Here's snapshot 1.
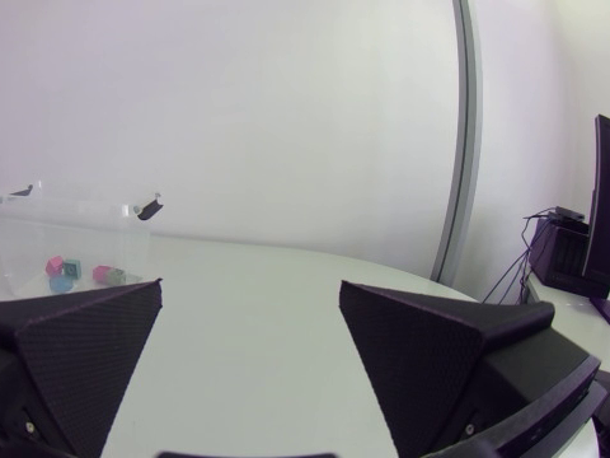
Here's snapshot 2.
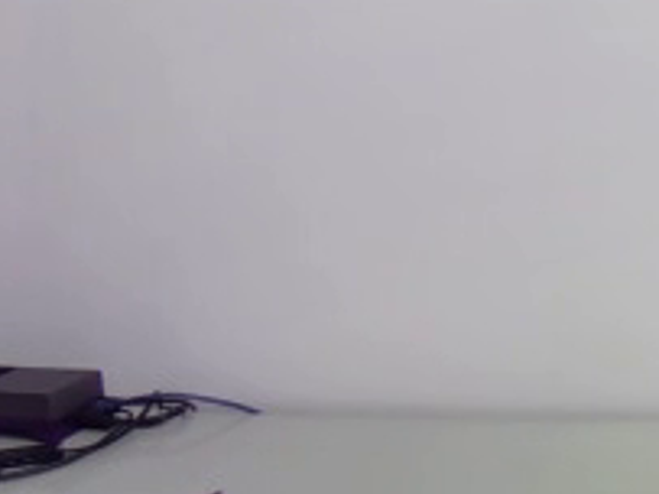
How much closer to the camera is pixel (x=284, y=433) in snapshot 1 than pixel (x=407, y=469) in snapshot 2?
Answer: 0.413 m
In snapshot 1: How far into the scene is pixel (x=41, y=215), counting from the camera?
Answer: 0.256 m
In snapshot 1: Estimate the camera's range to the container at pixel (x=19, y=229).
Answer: 0.255 m
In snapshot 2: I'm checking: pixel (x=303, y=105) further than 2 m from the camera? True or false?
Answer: false
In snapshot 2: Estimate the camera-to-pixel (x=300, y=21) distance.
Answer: 0.807 m
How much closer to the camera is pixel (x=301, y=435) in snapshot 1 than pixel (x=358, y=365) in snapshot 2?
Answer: 0.587 m
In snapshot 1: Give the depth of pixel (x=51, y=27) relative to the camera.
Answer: 0.474 m
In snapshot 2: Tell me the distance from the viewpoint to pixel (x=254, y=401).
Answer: 0.858 m
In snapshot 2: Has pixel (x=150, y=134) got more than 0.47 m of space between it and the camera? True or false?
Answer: true
